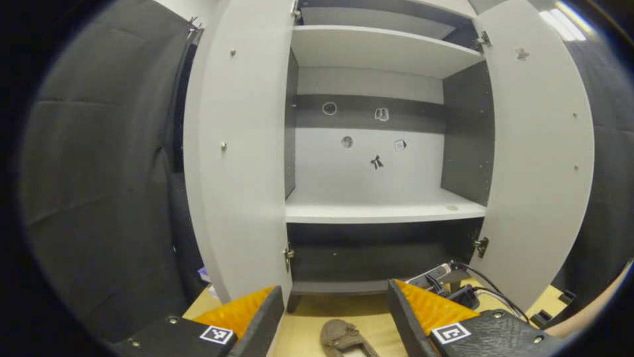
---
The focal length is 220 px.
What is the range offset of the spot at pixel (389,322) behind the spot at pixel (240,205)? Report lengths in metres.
~0.162 m
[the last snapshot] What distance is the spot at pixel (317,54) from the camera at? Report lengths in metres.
~0.469 m
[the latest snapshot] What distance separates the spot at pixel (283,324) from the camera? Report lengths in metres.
~0.388 m
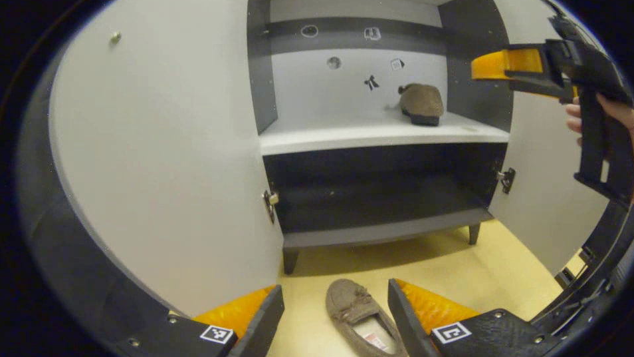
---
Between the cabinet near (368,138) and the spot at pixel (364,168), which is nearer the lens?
The cabinet near (368,138)
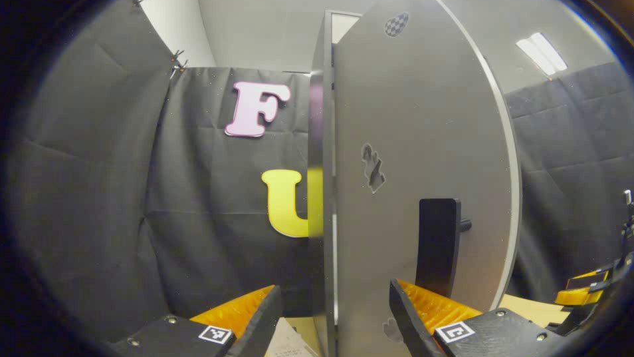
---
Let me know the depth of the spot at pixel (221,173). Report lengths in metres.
~0.835 m
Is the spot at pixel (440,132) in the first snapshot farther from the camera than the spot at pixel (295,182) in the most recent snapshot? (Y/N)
N
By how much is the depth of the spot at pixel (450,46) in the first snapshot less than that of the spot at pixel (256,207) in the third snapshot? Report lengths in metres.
0.521 m
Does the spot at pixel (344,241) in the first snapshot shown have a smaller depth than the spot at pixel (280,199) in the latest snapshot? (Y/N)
Y
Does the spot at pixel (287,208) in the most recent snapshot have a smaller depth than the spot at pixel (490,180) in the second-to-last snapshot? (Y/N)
N
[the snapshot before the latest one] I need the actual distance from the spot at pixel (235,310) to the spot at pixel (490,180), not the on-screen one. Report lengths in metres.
~0.491 m
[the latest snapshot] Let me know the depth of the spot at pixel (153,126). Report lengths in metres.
~0.747 m
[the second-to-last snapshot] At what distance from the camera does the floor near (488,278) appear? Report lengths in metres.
~0.289 m
